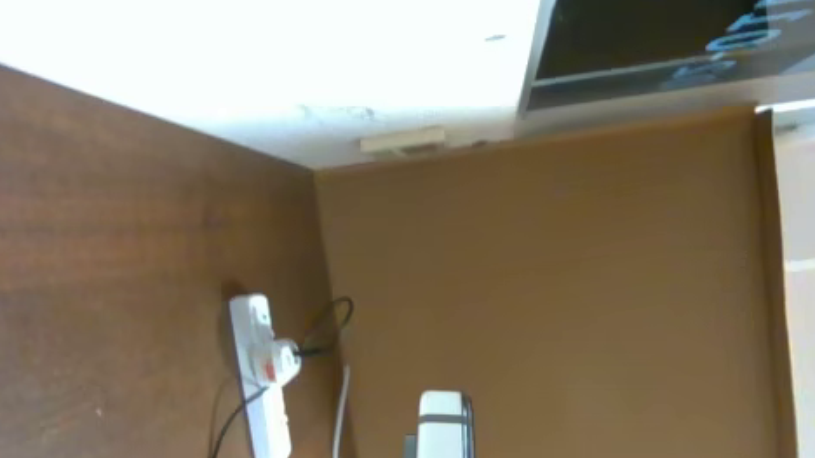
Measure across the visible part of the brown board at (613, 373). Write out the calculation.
Actual span: about 76.5 cm
Opposite edges: (354, 410), (787, 349)
Span in the image = sqrt((787 - 354)^2 + (410 - 349)^2) = 437 px
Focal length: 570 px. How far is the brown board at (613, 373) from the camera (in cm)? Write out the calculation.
Distance = focal length * actual span / span in the image = 570 * 76.5 / 437 = 99.8 cm
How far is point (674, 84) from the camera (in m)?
0.94
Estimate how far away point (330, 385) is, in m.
0.98
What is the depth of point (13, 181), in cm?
37.2
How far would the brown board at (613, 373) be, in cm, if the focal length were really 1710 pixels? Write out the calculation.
Distance = focal length * actual span / span in the image = 1710 * 76.5 / 437 = 299.3 cm
